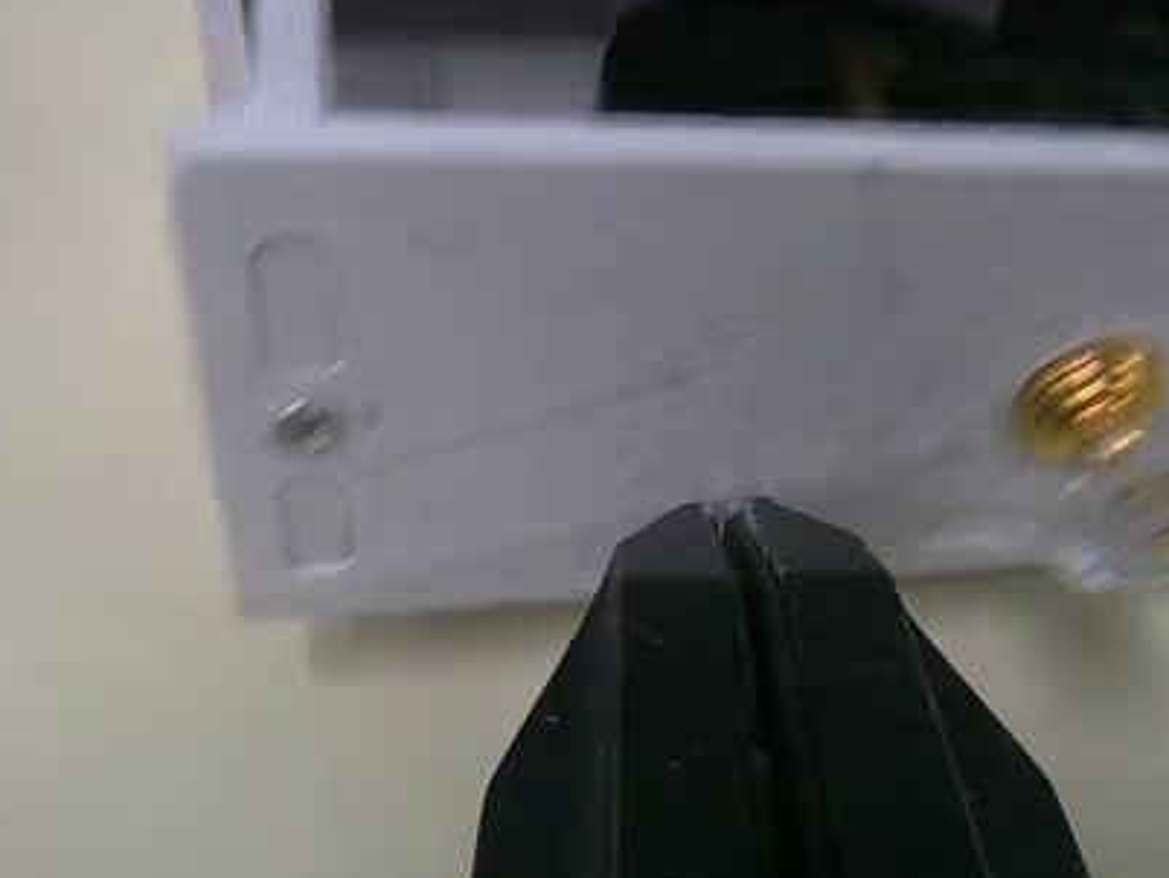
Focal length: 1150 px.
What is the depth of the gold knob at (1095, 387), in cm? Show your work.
Actual size ~ 1.2 cm
Endpoints: (1055, 462), (1124, 335)
Size in pixels = sqrt((1124 - 1055)**2 + (462 - 335)**2) = 145 px
Distance from the camera = focal length * actual size / size in pixels = 1150 * 1.2 / 145 = 9.5 cm
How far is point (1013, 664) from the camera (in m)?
0.128
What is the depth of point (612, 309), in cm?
8.4
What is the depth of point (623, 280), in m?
0.082
